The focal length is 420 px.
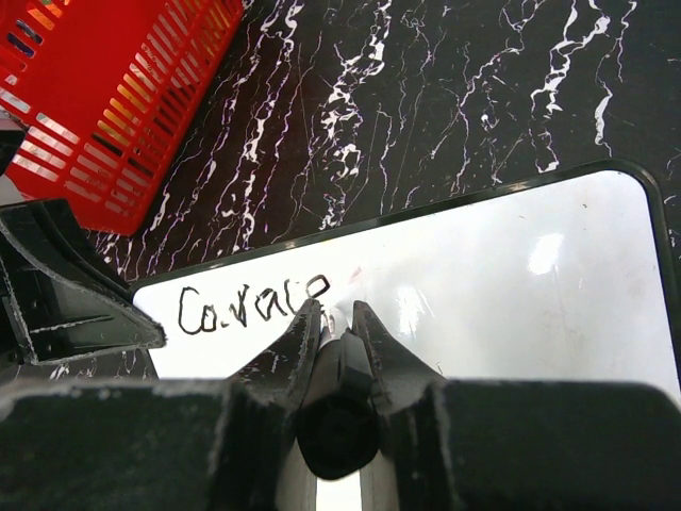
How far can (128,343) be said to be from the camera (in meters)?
0.266

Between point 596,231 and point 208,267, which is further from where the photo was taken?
point 208,267

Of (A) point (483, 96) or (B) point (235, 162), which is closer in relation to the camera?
(A) point (483, 96)

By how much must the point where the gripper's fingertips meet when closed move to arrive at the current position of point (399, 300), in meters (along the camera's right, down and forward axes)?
(0.030, 0.001, 0.065)

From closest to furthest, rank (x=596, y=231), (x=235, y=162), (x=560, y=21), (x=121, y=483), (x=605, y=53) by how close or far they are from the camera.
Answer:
(x=121, y=483), (x=596, y=231), (x=605, y=53), (x=560, y=21), (x=235, y=162)

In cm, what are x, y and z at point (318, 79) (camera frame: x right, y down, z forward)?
(-3.1, -21.5, 49.3)

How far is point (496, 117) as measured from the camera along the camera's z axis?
37.6 centimetres

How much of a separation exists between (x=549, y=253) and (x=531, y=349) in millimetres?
48

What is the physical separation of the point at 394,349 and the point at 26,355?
26.1 cm

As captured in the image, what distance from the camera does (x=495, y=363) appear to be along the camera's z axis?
207mm

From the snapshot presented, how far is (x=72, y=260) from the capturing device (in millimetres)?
271

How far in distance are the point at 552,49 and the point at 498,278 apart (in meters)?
0.298

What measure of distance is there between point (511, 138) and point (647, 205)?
0.678 ft

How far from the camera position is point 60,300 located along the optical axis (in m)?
0.259

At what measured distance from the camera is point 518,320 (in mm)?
199

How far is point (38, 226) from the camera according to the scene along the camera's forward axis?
266 mm

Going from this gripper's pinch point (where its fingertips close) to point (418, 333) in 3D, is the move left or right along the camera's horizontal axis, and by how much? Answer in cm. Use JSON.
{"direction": "right", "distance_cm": 4.0}

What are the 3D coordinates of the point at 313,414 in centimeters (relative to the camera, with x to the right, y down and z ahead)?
(-0.6, 2.9, 7.8)

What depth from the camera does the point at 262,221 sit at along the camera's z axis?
0.440m

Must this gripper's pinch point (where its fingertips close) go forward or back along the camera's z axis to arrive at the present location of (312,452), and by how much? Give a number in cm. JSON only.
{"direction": "back", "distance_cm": 7.0}

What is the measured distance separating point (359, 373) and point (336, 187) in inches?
13.51

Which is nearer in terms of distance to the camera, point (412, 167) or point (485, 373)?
point (485, 373)

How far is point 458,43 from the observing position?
1.408ft

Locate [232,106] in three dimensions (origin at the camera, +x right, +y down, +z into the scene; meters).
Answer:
(-0.146, -0.198, 0.538)

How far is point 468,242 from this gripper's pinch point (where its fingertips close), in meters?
0.083

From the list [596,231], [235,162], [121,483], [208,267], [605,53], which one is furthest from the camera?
[235,162]

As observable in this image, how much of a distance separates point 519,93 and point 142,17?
16.13 inches
